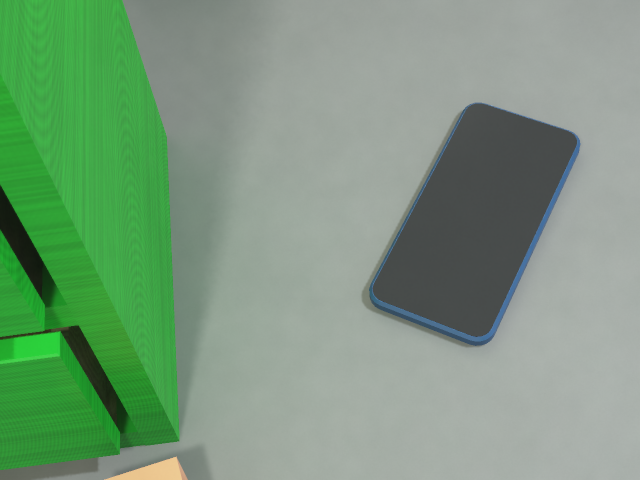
<question>Please report the distance between the lens and the phone at (475,223).</question>
<answer>Approximately 658 mm</answer>
<question>Distance of the phone at (475,223) relative to the spot at (597,36)?</question>
<answer>Approximately 164 mm</answer>
<question>How far does the spot at (435,228) lie from the point of view of this shot?</question>
<answer>Approximately 658 mm</answer>
<question>Depth reading at the spot at (10,183)?</question>
<answer>Approximately 410 mm</answer>
<question>Which would the camera see as farther away: the spot at (597,36) or the spot at (604,455)?</question>
<answer>The spot at (597,36)</answer>
<question>From the camera's point of view, is the spot at (160,345) more than 300 mm away?</question>
<answer>Yes</answer>
